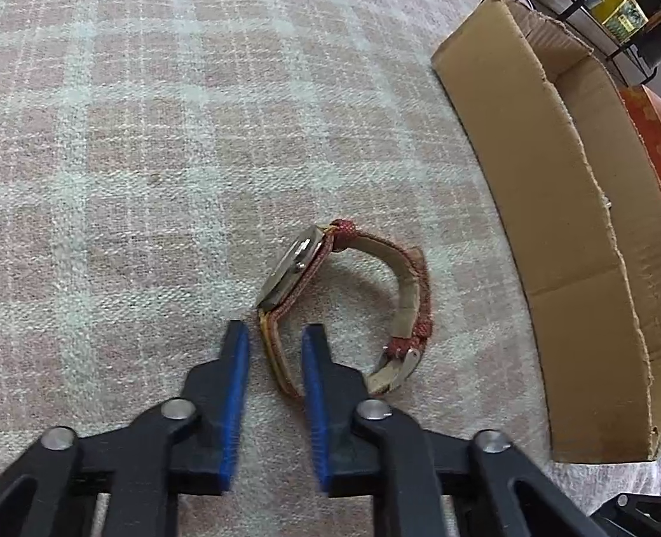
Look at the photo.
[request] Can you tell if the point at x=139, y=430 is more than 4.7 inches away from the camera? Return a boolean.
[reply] false
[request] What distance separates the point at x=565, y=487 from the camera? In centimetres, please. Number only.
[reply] 18.3
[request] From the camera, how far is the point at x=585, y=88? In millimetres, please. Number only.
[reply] 254
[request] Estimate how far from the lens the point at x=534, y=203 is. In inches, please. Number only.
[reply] 6.8
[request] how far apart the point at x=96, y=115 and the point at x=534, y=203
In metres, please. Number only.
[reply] 0.194
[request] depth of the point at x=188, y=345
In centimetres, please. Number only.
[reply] 11.2
